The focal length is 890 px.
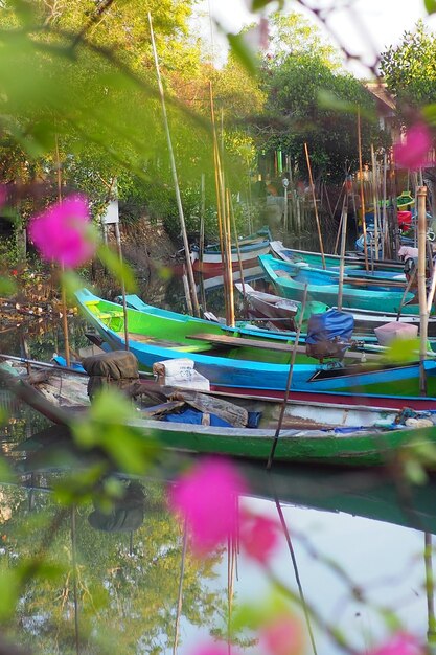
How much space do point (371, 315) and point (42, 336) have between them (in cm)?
420

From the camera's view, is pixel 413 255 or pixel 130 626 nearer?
pixel 130 626

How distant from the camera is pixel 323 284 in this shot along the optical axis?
1234cm

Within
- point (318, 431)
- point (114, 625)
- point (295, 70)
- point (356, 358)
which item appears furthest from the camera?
point (295, 70)

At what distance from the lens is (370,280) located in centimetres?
1157

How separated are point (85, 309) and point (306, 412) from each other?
2.96 meters

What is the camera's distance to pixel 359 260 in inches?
527

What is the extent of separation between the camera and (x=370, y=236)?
16.4 metres

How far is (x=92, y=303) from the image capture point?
9.16 m

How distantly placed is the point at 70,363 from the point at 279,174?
1432cm

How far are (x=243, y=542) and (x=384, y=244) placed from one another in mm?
13882

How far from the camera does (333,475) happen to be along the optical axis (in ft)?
20.0

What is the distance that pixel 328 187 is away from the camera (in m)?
21.1

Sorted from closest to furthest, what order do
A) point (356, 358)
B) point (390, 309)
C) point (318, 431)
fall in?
point (318, 431)
point (356, 358)
point (390, 309)

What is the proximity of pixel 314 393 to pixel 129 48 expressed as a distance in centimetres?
502

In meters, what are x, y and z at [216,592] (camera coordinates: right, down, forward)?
(0.00, 1.18, 3.95)

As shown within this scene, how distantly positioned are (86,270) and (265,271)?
261 cm

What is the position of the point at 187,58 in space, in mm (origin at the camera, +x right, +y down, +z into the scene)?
(-291, -2585, 8516)

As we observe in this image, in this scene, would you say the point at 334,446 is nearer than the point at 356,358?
Yes

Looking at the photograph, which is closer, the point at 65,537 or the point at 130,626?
the point at 130,626

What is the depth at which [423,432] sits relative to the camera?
216 inches

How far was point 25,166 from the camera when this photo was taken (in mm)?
1907

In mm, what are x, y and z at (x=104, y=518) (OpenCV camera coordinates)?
(-719, 1203, 5594)
